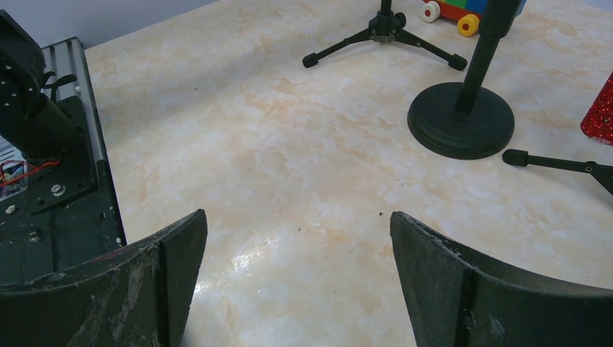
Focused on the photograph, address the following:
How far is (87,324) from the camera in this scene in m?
0.07

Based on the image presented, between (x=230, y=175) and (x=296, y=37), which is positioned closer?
(x=230, y=175)

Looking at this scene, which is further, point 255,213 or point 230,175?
point 230,175

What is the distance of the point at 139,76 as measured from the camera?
481mm

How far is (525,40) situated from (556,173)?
0.771 feet

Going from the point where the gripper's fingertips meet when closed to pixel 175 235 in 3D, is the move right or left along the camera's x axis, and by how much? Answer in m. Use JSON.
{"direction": "left", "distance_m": 0.043}

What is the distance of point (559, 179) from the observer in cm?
29.7

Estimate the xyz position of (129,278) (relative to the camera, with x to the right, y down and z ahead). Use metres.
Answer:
(-0.047, 0.027, 0.081)

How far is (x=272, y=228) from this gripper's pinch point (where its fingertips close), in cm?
15.7

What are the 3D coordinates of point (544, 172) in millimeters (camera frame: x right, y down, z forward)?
(233, -3, 303)

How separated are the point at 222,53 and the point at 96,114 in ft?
0.67

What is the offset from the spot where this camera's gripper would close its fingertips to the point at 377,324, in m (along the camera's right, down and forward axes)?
(0.059, 0.094, 0.092)

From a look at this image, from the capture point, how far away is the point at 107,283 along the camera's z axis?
72 millimetres

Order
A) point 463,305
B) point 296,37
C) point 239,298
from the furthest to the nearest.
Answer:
1. point 296,37
2. point 239,298
3. point 463,305

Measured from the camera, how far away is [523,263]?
0.26 metres

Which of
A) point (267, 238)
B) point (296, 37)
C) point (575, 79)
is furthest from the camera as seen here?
point (296, 37)

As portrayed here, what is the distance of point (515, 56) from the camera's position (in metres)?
0.41

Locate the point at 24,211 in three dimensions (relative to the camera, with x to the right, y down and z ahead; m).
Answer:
(-0.308, 0.039, 0.336)

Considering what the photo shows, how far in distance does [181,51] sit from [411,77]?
0.37 m

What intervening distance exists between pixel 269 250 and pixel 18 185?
316 mm

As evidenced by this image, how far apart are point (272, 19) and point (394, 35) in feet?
0.73

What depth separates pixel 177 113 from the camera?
419mm

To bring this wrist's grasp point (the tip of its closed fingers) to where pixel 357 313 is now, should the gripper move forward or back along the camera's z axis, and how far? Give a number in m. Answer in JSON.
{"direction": "forward", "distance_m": 0.098}

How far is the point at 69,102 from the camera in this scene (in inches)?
17.55

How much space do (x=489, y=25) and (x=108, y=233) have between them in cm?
40.1

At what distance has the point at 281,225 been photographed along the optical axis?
30.1 cm

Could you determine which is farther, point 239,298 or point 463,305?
point 239,298
